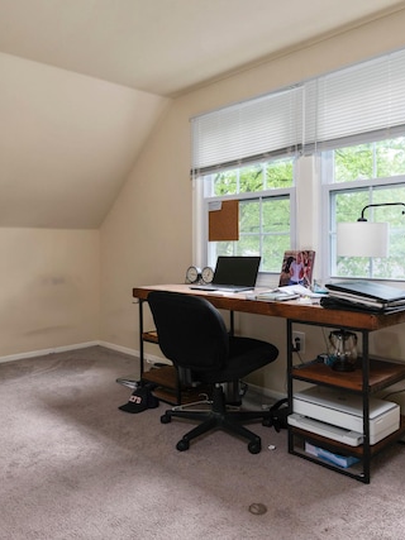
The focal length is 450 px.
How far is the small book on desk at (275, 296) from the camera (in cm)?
234.4
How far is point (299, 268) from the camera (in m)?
2.729
